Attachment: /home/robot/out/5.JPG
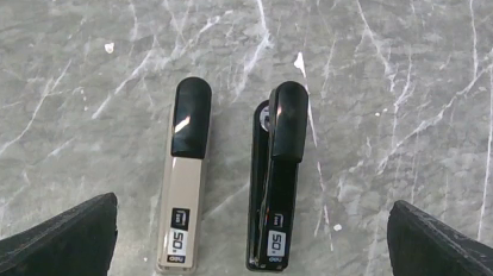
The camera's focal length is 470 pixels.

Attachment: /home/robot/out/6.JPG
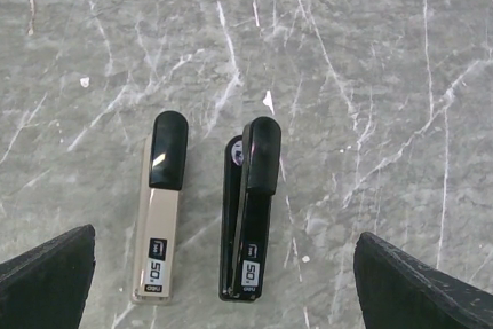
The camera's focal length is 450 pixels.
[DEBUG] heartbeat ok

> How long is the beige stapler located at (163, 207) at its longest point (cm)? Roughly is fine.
14 centimeters
